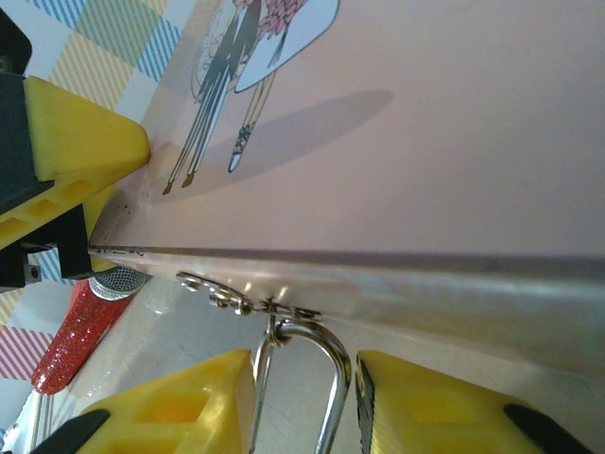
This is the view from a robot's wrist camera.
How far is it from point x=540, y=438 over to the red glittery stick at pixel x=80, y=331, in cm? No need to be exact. ~43 cm
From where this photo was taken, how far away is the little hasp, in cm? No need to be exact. ~8 cm
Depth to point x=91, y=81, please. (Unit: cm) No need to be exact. ~53 cm
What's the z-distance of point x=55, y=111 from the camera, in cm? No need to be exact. ~11 cm
